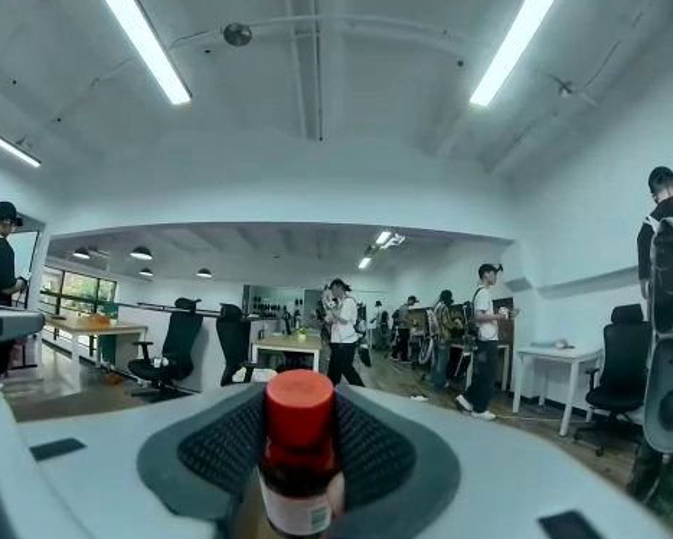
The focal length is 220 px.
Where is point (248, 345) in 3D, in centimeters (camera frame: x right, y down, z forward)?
(-94.0, 82.5, 214.8)

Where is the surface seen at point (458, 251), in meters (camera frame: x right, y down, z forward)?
(2.559, -0.384, 4.341)

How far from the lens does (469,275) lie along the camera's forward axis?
3.974 meters

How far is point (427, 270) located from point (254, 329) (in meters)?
4.662

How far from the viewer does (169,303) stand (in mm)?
4420

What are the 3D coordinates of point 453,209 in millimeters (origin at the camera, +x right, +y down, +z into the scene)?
(1493, -758, 2628)

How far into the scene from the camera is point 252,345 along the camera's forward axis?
7.344 ft

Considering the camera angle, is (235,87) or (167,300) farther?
(167,300)

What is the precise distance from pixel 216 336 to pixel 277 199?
5.676 ft

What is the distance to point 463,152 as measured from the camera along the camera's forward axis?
8.978 feet

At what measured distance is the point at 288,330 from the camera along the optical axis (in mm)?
3872

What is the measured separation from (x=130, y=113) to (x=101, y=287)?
4.753 metres

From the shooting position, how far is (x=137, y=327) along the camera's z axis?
1838 mm

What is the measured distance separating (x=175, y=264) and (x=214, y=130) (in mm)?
3934

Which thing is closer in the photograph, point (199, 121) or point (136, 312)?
point (136, 312)

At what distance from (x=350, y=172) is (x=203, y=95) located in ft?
6.867

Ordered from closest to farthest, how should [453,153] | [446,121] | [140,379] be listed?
1. [140,379]
2. [446,121]
3. [453,153]

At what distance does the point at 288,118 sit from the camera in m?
2.499

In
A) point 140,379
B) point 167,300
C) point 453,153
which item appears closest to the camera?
point 140,379

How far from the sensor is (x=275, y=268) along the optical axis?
5.449 m

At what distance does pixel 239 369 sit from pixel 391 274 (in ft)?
15.256

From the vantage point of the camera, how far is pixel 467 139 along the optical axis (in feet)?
8.196

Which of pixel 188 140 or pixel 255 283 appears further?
pixel 255 283
